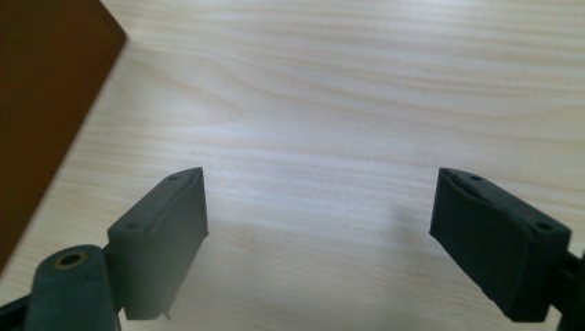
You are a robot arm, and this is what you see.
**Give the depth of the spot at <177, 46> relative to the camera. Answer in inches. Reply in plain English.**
It's about 6.3 in away.

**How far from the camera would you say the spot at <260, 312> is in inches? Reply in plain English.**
That's 4.5 in.

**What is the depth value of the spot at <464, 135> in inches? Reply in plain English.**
Somewhere near 5.1 in.

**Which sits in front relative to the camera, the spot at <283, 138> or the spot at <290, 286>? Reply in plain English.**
It looks like the spot at <290, 286> is nearer.

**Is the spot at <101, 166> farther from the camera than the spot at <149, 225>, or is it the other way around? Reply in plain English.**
It's the spot at <101, 166>.

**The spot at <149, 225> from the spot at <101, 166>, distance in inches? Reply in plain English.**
It's about 3.8 in.

